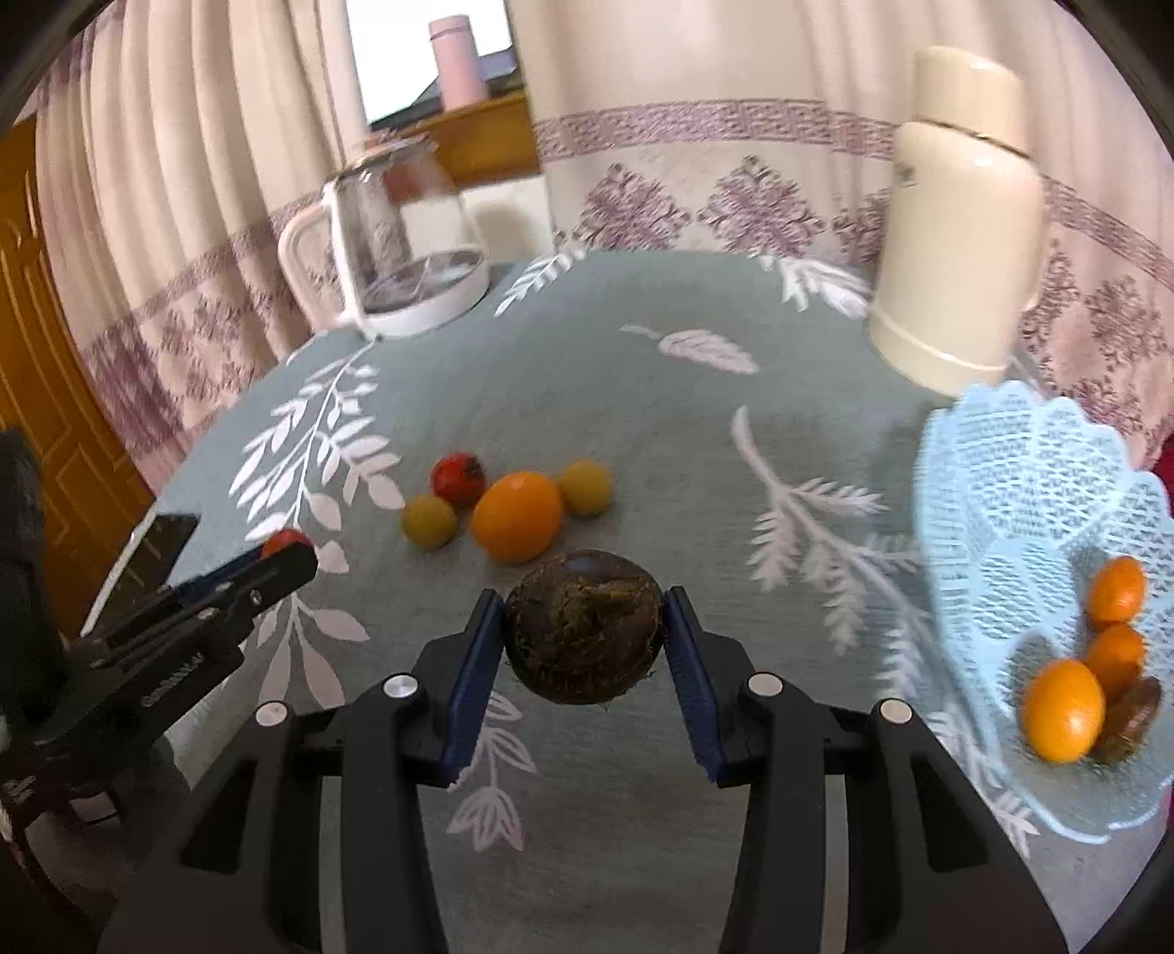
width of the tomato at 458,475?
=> About 2.8 cm
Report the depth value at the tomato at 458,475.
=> About 21.7 cm
